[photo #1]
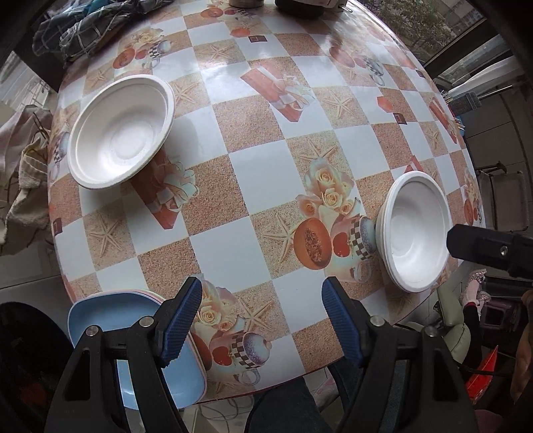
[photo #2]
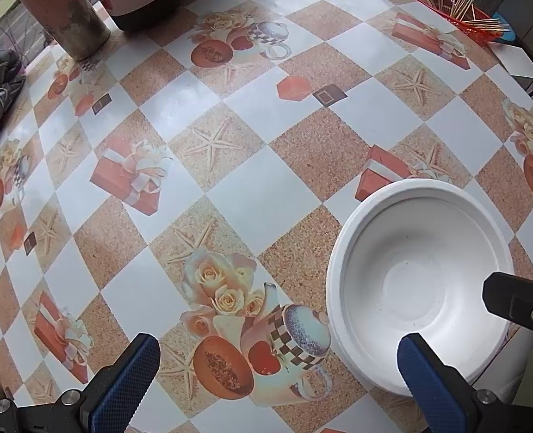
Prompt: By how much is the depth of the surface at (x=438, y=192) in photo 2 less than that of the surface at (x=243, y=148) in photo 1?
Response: 4.2 cm

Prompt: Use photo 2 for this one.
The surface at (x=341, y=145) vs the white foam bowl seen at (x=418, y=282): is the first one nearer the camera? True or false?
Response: false

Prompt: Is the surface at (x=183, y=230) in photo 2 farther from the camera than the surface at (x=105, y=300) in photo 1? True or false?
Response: true

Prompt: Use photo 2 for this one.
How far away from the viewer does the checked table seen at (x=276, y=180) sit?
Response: ~21.7 cm

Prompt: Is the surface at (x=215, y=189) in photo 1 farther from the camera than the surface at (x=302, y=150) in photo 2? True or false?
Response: false

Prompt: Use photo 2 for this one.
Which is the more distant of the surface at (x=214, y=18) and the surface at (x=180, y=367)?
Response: the surface at (x=214, y=18)

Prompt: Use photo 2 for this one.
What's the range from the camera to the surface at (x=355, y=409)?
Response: ~16.5 cm

